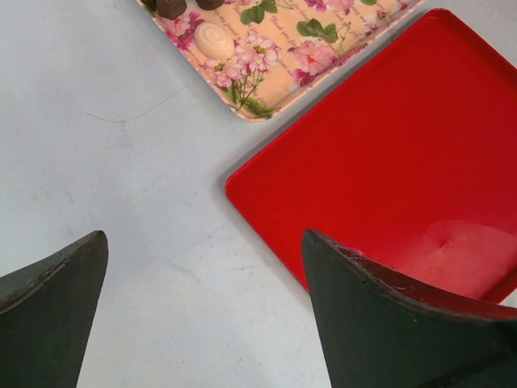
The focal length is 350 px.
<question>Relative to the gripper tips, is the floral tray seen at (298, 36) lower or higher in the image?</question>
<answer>Higher</answer>
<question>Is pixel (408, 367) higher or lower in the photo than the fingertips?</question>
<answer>Lower</answer>
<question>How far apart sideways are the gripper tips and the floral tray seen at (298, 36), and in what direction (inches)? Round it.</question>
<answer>Right: 3 in</answer>
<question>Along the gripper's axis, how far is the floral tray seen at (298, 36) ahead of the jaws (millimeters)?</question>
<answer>220 mm</answer>
